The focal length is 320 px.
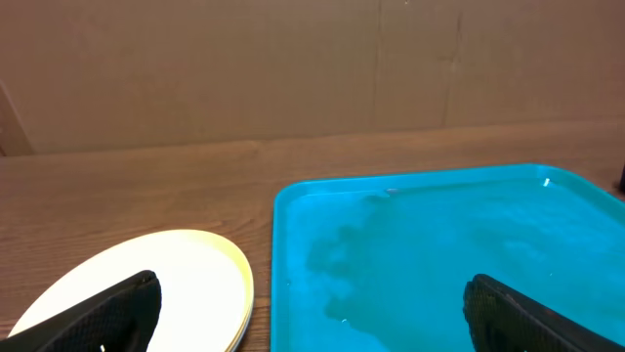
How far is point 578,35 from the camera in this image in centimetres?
57.6

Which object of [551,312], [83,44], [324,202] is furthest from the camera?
[83,44]

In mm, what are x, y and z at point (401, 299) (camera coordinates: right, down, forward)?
(79, 110, 285)

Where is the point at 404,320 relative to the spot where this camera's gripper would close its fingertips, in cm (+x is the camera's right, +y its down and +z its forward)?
(7.8, 8.7, 17.2)

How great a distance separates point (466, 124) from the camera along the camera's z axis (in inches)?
25.30

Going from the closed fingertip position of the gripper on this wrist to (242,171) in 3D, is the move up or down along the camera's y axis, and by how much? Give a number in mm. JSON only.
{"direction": "up", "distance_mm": 42}

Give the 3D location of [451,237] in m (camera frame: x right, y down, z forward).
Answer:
(0.153, 0.067, 0.351)

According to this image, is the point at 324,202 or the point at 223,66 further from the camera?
the point at 223,66

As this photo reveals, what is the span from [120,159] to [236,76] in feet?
0.837

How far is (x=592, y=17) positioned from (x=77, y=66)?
35.70 inches

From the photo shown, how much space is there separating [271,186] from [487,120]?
471mm

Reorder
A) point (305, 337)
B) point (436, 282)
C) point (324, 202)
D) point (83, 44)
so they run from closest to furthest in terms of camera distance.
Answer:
point (305, 337) < point (436, 282) < point (324, 202) < point (83, 44)

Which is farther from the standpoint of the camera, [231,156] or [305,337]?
[231,156]

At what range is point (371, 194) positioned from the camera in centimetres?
43.0

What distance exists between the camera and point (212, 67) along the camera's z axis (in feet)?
1.818

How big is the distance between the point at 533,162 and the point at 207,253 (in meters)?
0.492

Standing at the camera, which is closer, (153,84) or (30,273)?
(30,273)

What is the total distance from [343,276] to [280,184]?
0.640ft

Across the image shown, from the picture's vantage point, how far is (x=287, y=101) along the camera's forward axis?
59.2cm

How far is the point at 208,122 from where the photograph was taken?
60.1cm

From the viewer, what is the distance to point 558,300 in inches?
10.87

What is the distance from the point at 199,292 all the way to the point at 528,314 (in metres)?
0.285

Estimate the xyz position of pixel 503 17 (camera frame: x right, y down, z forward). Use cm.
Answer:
(33.3, -28.0, 55.0)

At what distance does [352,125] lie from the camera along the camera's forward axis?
62.5 cm

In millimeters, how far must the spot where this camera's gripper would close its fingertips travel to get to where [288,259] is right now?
245

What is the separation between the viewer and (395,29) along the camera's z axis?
54.7 centimetres

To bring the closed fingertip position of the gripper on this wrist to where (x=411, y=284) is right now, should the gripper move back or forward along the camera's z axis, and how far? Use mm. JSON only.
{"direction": "forward", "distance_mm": 204}
